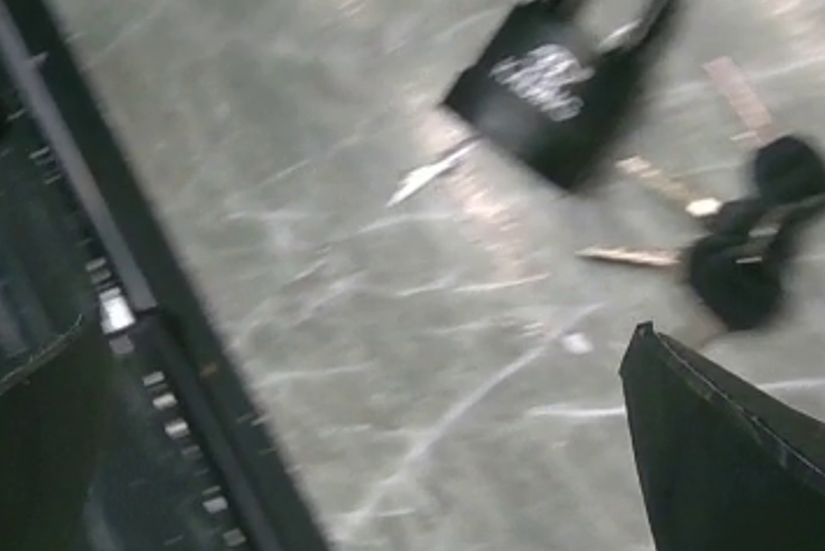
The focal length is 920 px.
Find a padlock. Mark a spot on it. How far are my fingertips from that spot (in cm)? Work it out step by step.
Where the fingertips would meet: at (362, 350), depth: about 14.9 cm
Padlock: at (547, 96), depth: about 31.0 cm
Forward = object depth - fingertip depth = 31.0 - 14.9 = 16.1 cm
Right of the fingertips: about 5.7 cm
Down from the fingertips: about -6.6 cm
Distance = sqrt(forward^2 + right^2 + down^2) = sqrt(16.1^2 + 5.7^2 + (-6.6)^2) = 18.3 cm
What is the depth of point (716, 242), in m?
0.30
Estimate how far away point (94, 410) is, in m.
0.14
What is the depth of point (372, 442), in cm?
36.9
